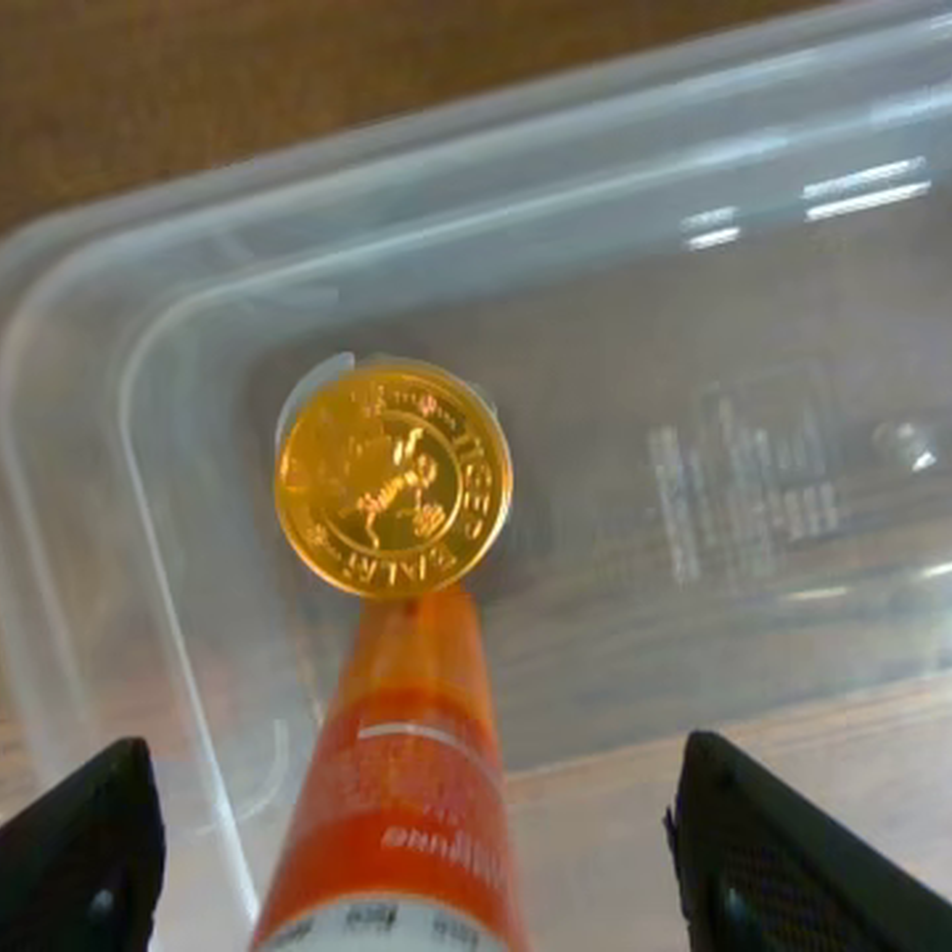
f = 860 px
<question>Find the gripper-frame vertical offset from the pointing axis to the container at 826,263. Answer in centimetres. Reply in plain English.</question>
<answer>The up/down offset of the container at 826,263 from the tool axis, in the end effector's frame, is 3.1 centimetres up.</answer>
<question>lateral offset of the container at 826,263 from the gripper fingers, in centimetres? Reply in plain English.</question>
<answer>The arm's lateral step to align the jaws with the container at 826,263 is 9.1 centimetres right.</answer>
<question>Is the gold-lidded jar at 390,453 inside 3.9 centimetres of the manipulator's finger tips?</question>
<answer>no</answer>
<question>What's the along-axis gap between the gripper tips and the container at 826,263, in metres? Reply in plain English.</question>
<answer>The approach-axis offset between the TCP and the container at 826,263 is 0.124 metres.</answer>
